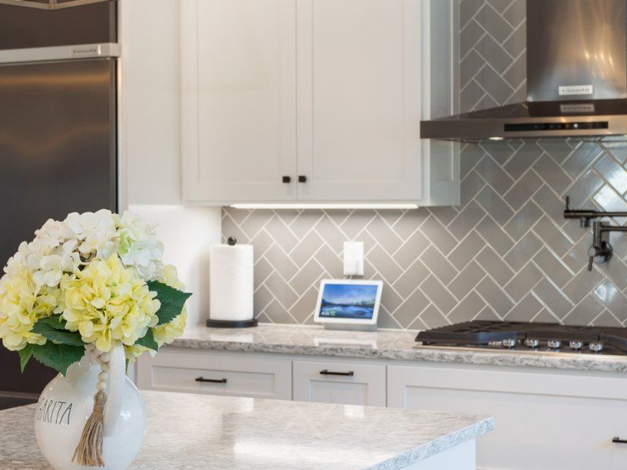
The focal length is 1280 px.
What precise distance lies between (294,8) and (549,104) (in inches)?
35.8

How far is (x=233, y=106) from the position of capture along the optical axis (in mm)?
4343

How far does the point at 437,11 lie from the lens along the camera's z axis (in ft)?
13.7

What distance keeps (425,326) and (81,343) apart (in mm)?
2584

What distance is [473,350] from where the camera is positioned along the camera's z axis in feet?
12.4

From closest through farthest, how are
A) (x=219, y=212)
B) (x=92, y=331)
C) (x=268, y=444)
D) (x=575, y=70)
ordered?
(x=92, y=331)
(x=268, y=444)
(x=575, y=70)
(x=219, y=212)

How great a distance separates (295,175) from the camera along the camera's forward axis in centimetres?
427

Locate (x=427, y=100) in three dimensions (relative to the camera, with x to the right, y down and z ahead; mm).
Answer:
(360, -429, 4099)

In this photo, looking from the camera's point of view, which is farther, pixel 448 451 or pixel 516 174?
pixel 516 174

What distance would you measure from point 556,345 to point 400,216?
90cm

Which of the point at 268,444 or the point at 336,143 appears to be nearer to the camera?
the point at 268,444

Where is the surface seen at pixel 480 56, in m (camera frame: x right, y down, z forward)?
(0.56, -0.60, 4.34)

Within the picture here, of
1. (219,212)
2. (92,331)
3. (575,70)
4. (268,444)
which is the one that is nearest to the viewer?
(92,331)

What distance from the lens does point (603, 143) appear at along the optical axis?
13.6 ft

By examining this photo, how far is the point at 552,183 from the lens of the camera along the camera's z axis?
4.24m

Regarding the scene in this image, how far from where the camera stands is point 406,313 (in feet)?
14.6

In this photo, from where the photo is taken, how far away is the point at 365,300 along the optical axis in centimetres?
442

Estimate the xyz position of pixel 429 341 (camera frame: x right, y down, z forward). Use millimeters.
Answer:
(349, 322, 3903)

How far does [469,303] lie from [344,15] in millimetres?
1051

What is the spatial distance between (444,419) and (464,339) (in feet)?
4.23

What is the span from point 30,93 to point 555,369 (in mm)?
1907

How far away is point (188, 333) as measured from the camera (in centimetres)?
427

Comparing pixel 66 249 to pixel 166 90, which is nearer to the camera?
pixel 66 249
